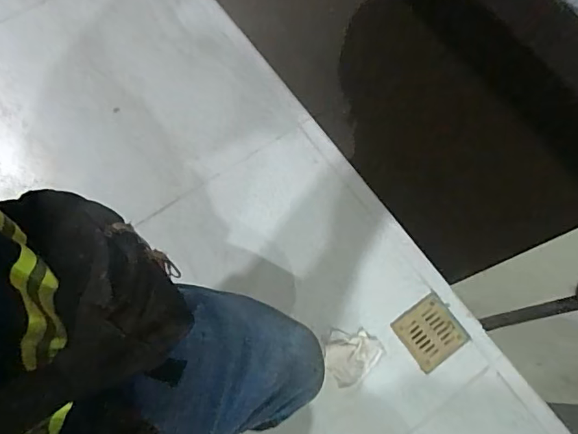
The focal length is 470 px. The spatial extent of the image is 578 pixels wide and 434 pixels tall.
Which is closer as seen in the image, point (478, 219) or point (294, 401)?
point (478, 219)

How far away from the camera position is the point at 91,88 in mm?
1066

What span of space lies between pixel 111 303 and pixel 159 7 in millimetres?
957

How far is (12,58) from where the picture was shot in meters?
1.079

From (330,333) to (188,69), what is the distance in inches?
26.15

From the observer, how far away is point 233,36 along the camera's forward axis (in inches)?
43.11

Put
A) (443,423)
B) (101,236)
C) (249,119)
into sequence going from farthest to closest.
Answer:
(249,119) → (443,423) → (101,236)

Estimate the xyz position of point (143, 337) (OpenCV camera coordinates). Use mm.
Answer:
(-124, 103, 394)

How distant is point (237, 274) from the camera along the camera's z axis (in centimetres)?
91.0

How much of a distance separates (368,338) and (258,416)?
1.135ft

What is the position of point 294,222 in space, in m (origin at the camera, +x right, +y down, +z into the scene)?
(0.011, 0.012, 0.970)

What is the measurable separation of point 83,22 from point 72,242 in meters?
0.917

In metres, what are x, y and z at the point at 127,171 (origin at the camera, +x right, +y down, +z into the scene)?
(-0.333, -0.092, 0.961)

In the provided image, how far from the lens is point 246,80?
106.5cm

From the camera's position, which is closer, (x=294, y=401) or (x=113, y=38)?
(x=294, y=401)

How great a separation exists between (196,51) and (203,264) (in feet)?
1.663

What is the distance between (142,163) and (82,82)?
0.279 meters

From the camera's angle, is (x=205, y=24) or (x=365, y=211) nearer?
(x=365, y=211)

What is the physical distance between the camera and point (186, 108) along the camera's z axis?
1.035m

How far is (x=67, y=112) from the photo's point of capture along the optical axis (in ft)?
3.401

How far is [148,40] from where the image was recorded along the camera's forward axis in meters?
1.104

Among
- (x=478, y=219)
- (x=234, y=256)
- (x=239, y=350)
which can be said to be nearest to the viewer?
(x=478, y=219)

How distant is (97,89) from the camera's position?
1068 mm
